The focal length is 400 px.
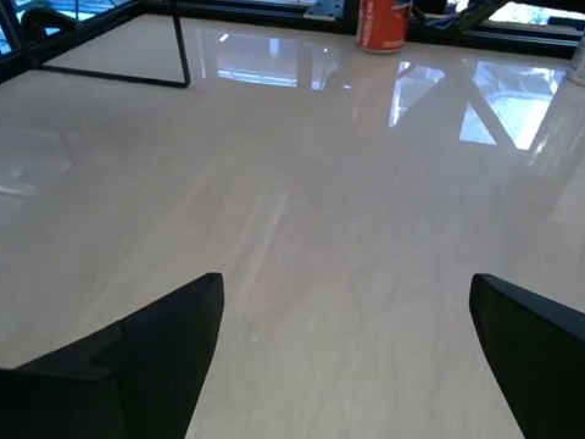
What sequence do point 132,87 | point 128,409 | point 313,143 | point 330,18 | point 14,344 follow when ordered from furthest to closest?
1. point 330,18
2. point 132,87
3. point 313,143
4. point 14,344
5. point 128,409

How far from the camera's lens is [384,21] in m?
0.50

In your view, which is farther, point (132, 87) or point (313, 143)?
point (132, 87)

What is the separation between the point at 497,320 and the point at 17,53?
568mm

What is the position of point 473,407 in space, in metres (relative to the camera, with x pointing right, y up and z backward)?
(0.086, -0.090, -0.184)

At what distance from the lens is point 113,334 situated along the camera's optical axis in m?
0.07

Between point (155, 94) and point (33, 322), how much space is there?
0.932ft

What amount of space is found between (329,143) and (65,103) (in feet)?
0.91

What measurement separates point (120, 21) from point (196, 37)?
0.464 ft

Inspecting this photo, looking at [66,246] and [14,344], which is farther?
[66,246]

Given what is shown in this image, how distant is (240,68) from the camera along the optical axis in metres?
0.48

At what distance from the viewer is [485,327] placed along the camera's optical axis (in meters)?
0.10

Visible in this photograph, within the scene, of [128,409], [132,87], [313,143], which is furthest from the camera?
[132,87]

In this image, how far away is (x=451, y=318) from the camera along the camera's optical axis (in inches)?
8.68

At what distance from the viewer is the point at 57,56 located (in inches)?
19.67

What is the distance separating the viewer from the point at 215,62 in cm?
49.6

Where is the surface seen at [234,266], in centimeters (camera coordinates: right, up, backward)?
(-3.6, -2.9, -24.8)

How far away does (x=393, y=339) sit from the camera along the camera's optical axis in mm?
211

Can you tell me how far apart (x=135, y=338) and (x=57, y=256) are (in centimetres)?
21.9

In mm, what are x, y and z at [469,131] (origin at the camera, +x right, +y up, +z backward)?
(172, 86, -380)

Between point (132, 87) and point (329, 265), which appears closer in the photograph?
point (329, 265)

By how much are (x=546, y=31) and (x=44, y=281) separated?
687 millimetres

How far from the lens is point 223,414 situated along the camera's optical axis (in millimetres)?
180
